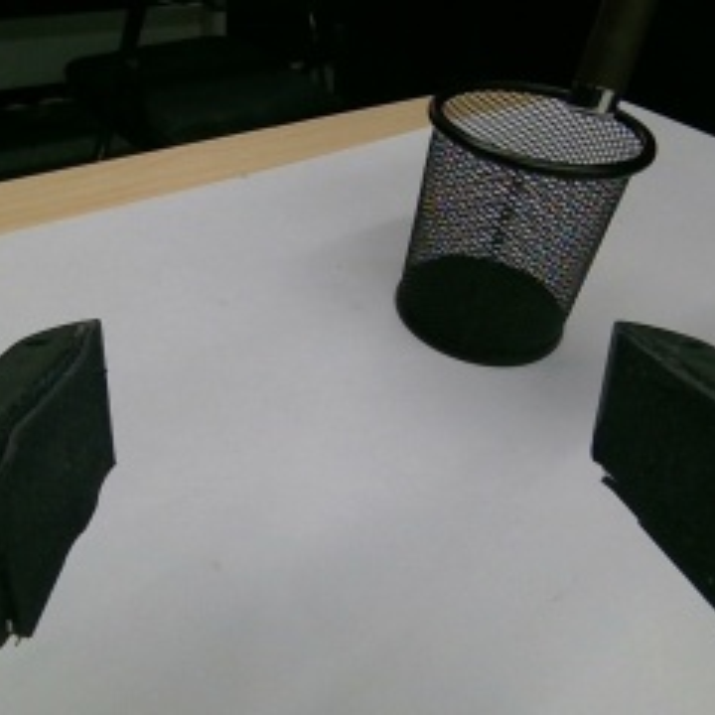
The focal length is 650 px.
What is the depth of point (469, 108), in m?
0.29
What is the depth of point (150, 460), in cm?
23.7
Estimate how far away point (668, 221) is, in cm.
41.8
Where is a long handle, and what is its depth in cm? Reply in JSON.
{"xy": [627, 37], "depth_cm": 22.8}
